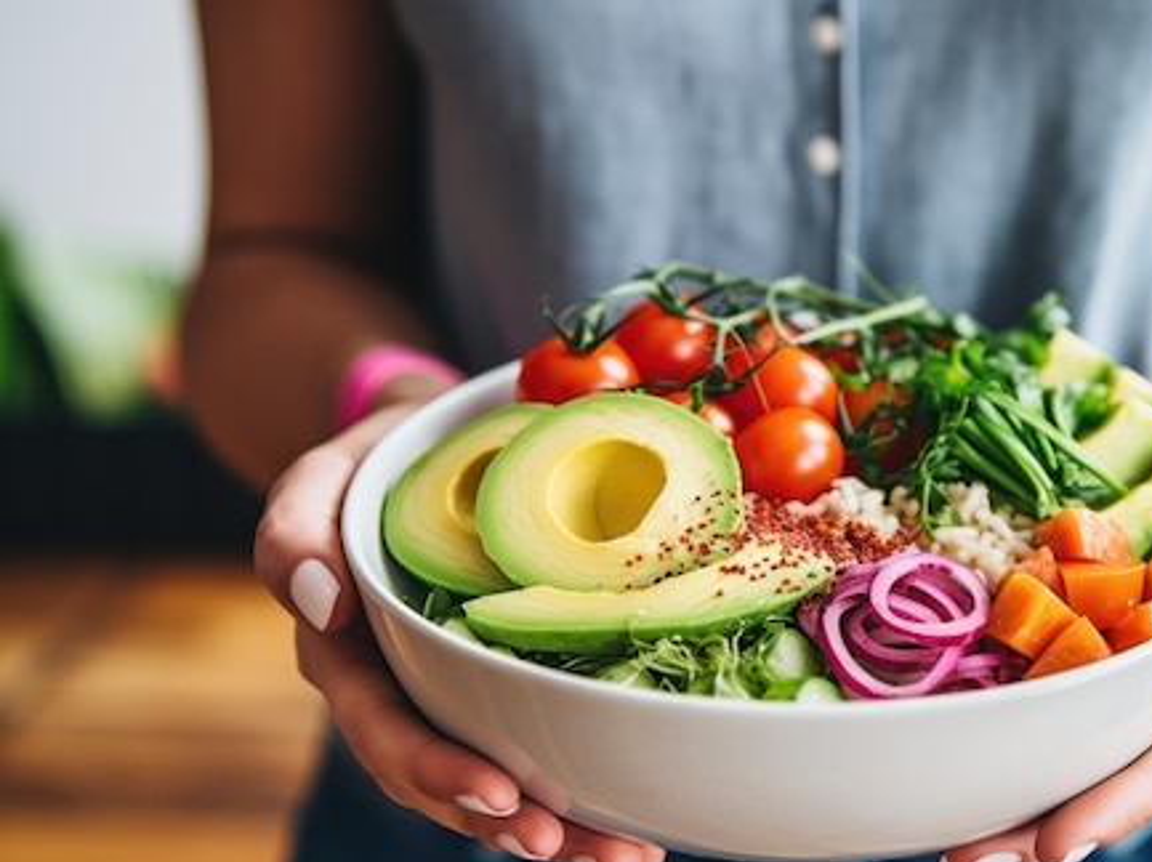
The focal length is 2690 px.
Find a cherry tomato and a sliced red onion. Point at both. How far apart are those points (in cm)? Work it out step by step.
Cherry tomato: at (573, 371), depth ~ 69.3 cm
Sliced red onion: at (903, 626), depth ~ 62.1 cm
Offset across the image ~ 10.3 cm
Depth offset = 69.3 - 62.1 = 7.2 cm
Distance = sqrt(offset across the image**2 + depth offset**2) = sqrt(10.3**2 + 7.2**2) = 12.6 cm
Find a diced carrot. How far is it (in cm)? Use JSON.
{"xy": [1084, 536], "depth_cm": 65.1}
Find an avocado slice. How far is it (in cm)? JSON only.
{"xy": [653, 605], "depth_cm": 62.2}
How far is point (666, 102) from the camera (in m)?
0.828
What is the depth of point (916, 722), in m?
0.589
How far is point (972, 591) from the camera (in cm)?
63.7
